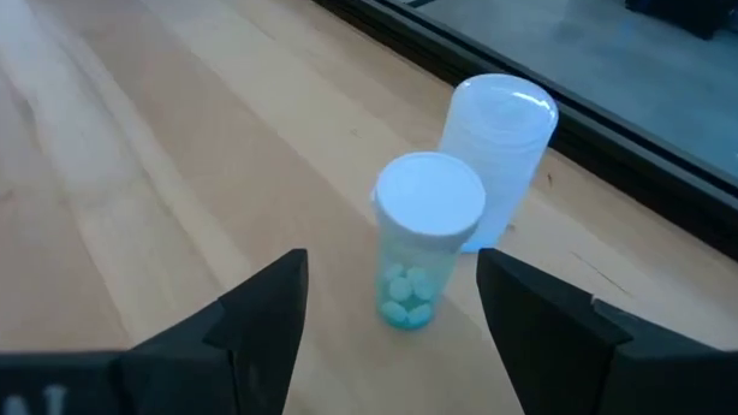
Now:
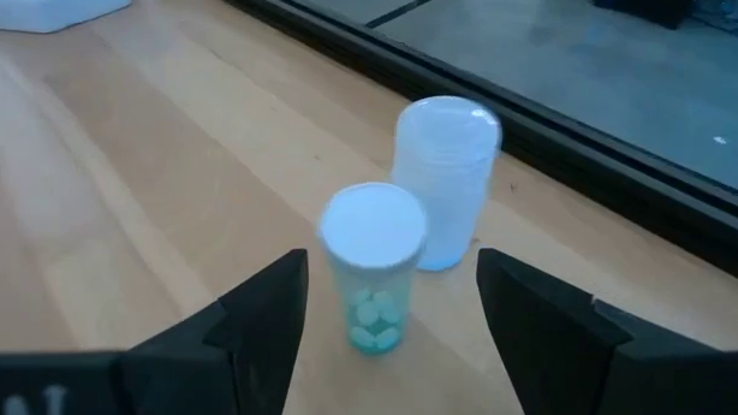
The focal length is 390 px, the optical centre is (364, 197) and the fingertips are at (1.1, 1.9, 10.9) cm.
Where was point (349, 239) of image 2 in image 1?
[405, 205]
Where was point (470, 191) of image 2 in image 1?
[521, 173]
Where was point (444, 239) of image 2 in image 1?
[489, 220]
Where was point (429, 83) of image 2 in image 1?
[471, 67]
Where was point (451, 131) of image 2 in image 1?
[507, 110]
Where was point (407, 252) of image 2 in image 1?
[463, 225]
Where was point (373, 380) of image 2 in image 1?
[399, 355]
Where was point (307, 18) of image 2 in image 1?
out of view
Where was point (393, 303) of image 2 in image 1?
[427, 281]
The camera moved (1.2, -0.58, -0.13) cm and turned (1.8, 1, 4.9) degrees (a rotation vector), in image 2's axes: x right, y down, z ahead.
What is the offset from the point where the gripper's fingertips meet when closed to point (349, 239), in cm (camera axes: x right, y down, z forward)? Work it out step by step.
In image 1: (405, 205)
Lens distortion: small
Without the rotation = (405, 205) rotated by (-1.8, -1, -4.9) degrees = (399, 214)
Parallax in x = 399 − 349 = 50 px
Pixels from centre = 399 − 364 = 35 px
Depth = (focal length × move right − pixels from centre × move ahead) ÷ parallax = (390 × 1.2 − 35 × (-0.13)) ÷ 50 = (468 − (-4.55)) ÷ 50 = 472.55 ÷ 50 = 9.5 cm
Right of the camera = (x − centre x) × depth ÷ focal length = (349 − 364) × 9.5 ÷ 390 = -0.4 cm
Down from the camera = (y − centre y) × depth ÷ focal length = (239 − 197) × 9.5 ÷ 390 = 1.0 cm
From the fingertips = (right, down, depth) − fingertips = (-0.4, 1.0, 9.5) − (1.1, 1.9, 10.9) = (-1.5, -0.9, -1.4) cm
Is that point where the fingertips would close? maybe
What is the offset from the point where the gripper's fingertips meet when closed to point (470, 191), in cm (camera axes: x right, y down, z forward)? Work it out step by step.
In image 1: (521, 173)
Lens distortion: small
Without the rotation = (521, 173) rotated by (-1.8, -1, -4.9) degrees = (511, 172)
Parallax in x = 511 − 470 = 41 px
Pixels from centre = 511 − 364 = 147 px
Depth = (focal length × move right − pixels from centre × move ahead) ÷ parallax = (390 × 1.2 − 147 × (-0.13)) ÷ 41 = (468 − (-19.11)) ÷ 41 = 487.11 ÷ 41 = 11.9 cm
Right of the camera = (x − centre x) × depth ÷ focal length = (470 − 364) × 11.9 ÷ 390 = 3.2 cm
Down from the camera = (y − centre y) × depth ÷ focal length = (191 − 197) × 11.9 ÷ 390 = -0.2 cm
From the fingertips = (right, down, depth) − fingertips = (3.2, -0.2, 11.9) − (1.1, 1.9, 10.9) = (2.1, -2.1, 1.0) cm
Is that point where the fingertips would close? no
